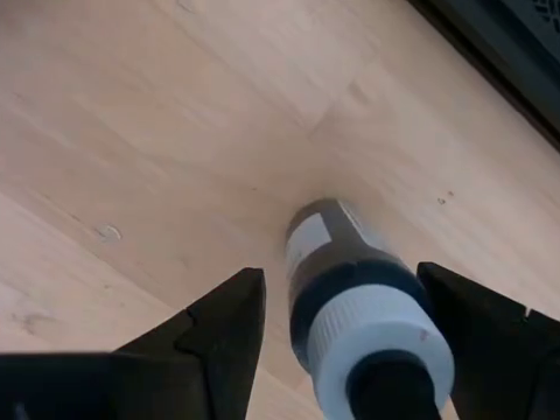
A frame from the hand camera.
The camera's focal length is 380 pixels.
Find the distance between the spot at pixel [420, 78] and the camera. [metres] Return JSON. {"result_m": 0.144}
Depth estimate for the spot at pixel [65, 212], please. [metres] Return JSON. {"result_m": 0.156}
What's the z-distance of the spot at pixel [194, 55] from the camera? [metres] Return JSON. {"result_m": 0.144}
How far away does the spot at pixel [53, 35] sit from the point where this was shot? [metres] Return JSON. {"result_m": 0.143}
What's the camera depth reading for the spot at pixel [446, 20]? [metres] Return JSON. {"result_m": 0.137}
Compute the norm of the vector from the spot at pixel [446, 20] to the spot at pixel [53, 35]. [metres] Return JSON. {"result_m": 0.145}
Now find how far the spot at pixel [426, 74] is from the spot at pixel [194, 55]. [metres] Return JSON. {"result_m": 0.089}
